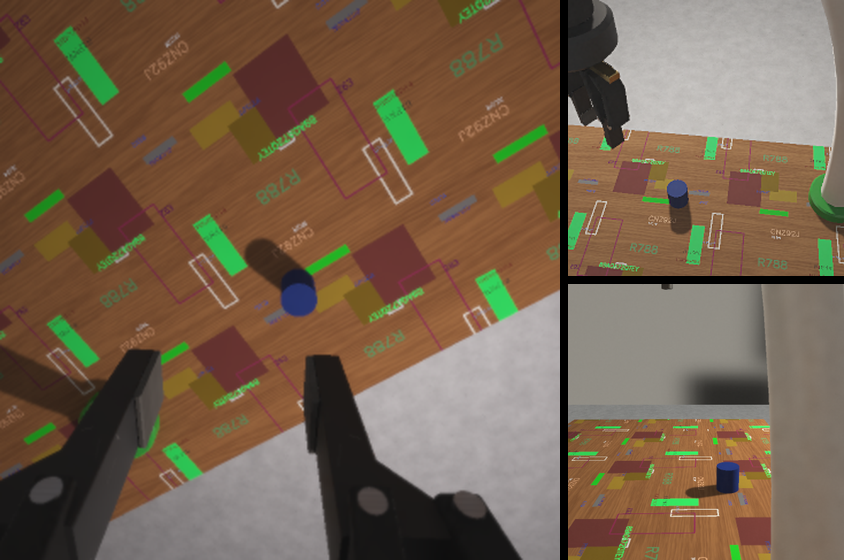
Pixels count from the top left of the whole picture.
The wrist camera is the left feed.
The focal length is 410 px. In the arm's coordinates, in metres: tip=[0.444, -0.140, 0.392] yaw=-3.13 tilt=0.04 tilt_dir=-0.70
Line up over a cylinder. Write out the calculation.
Cylinder: at (298, 292)
Going straight down, the gripper lands at: (270, 182)
Gap right in the image ≈ 0.031 m
Gap up in the image ≈ -0.098 m
Image right, in the arm's axes = (cos(yaw), sin(yaw)) = (cos(-3.13), sin(-3.13)) = (-1.000, -0.012)
Image up, in the arm's axes = (-sin(yaw), cos(yaw)) = (0.012, -1.000)
Move = gap right × image right + gap up × image up = 0.031 × (-1.000, -0.012) + (-0.098) × (0.012, -1.000) = (-0.032, 0.098) m
Goal = tip + move = (0.444, -0.140) + (-0.032, 0.098) = (0.412, -0.042) m
Length of the move = √((-0.032)² + 0.098²) = 0.103 m
Already lined up (within 0.02 m)? 0.103 ≥ 0.02, so no
